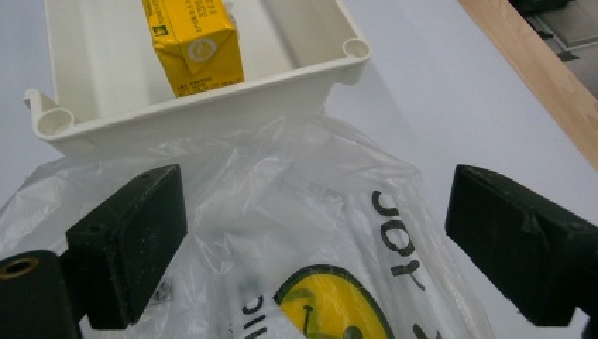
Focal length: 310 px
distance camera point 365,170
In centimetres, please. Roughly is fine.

17

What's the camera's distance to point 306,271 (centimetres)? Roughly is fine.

20

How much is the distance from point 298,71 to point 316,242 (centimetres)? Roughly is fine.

11

